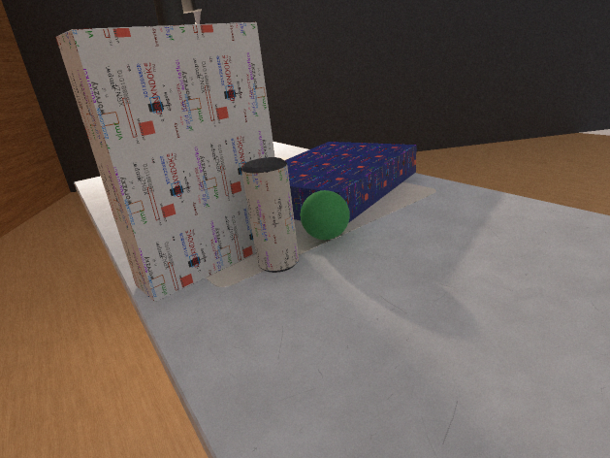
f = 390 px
The camera's distance to the box at [174, 141] comes out to 42.7 centimetres.
In the real scene, the ball at [325, 214] and the box at [174, 141] are separated by 20.7 centimetres, point to point.
Looking through the camera, the point at [33, 326] is about 195.3 centimetres away.
